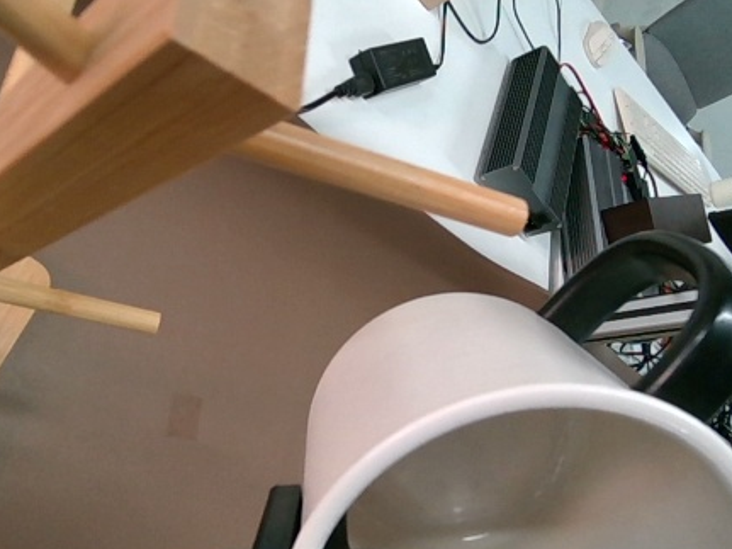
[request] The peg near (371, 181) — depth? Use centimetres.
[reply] 14.2 centimetres
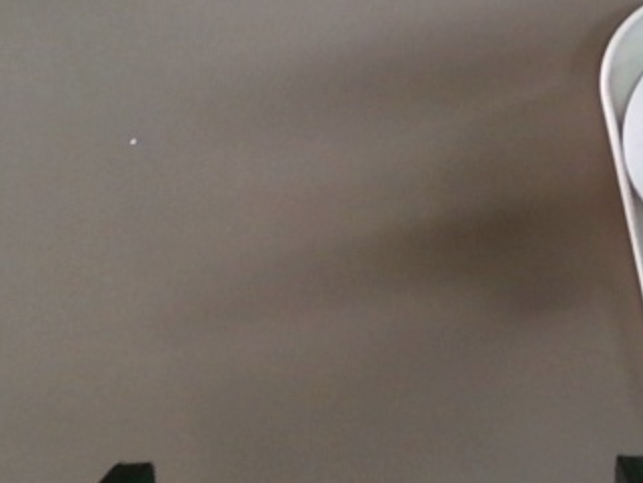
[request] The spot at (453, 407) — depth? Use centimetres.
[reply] 37.2 centimetres
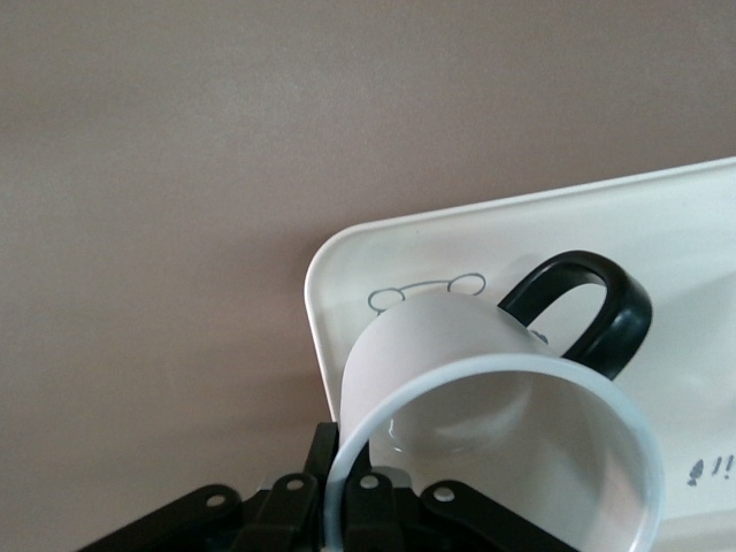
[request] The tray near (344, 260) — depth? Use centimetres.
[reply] 21.8 centimetres
